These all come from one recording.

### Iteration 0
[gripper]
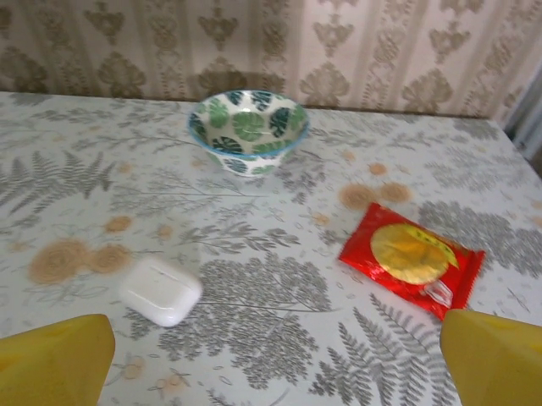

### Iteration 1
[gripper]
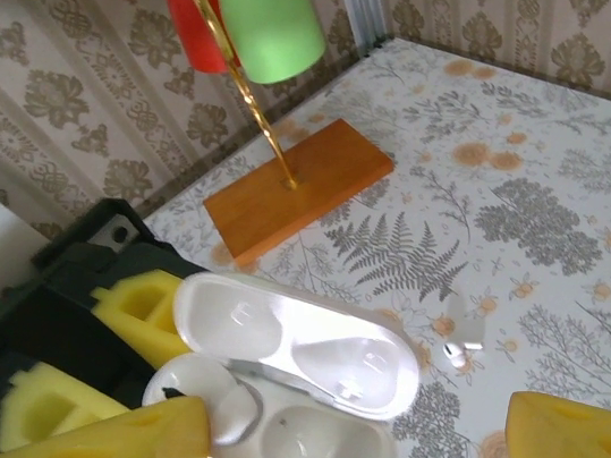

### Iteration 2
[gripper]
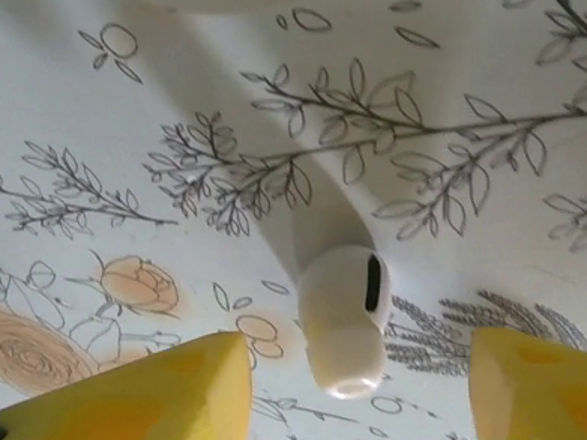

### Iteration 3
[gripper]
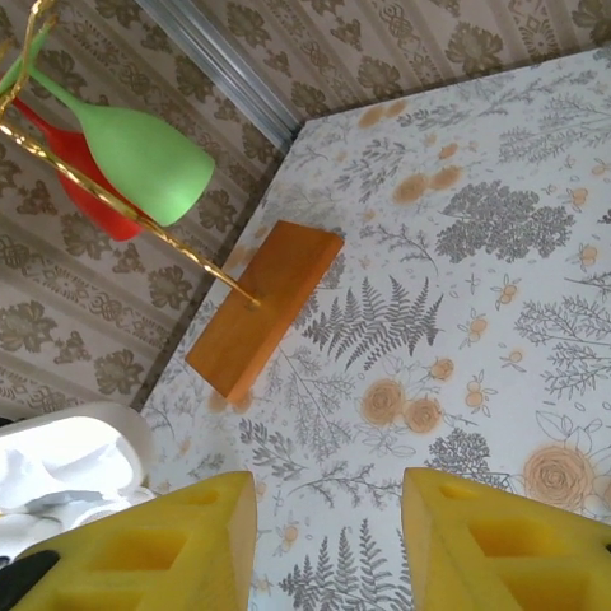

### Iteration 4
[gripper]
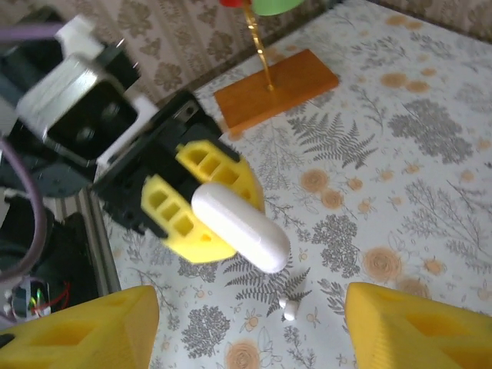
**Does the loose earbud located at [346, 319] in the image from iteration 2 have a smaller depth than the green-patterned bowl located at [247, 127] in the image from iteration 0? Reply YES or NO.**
YES.

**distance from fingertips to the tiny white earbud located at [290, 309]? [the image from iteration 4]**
27.3 centimeters.

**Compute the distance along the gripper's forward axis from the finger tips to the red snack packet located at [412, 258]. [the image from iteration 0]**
15.3 centimeters.

